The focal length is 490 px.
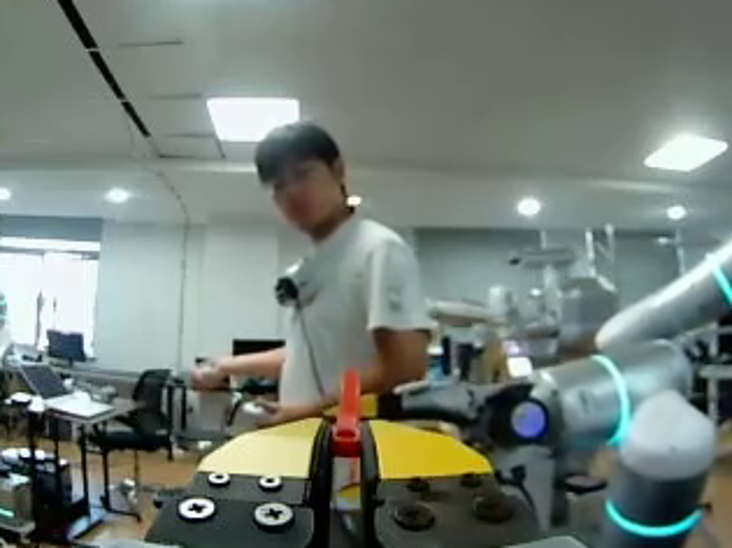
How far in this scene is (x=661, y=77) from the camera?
261.5 centimetres

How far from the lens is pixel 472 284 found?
5.17 metres

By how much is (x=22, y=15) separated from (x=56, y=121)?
128.9 centimetres

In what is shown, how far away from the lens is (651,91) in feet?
9.18

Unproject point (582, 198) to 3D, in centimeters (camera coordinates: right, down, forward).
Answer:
(223.4, -72.8, 470.0)

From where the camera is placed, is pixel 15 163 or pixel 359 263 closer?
pixel 359 263

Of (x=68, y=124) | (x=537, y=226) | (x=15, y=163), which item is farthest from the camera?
(x=537, y=226)

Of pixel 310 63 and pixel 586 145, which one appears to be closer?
pixel 310 63

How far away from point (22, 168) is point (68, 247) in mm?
1542

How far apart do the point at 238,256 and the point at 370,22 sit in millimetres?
3287

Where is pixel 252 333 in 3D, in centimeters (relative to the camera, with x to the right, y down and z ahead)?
(-114.1, 61.4, 487.8)

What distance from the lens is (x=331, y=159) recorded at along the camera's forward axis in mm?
1123

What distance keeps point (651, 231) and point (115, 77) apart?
18.650ft

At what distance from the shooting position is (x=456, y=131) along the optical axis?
3500 millimetres

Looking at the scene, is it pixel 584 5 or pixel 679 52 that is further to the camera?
pixel 679 52

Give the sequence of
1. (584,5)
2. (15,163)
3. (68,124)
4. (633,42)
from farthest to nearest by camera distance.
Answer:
1. (15,163)
2. (68,124)
3. (633,42)
4. (584,5)

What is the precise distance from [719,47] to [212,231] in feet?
15.78

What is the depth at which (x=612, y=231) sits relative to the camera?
506.9cm

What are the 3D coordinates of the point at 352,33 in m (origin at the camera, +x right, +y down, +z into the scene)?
(-0.067, -1.219, 2.296)

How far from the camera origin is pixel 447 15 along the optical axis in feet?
7.06

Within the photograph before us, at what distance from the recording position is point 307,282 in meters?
1.09

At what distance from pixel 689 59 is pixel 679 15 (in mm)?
504

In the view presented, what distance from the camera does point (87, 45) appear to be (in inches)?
83.55
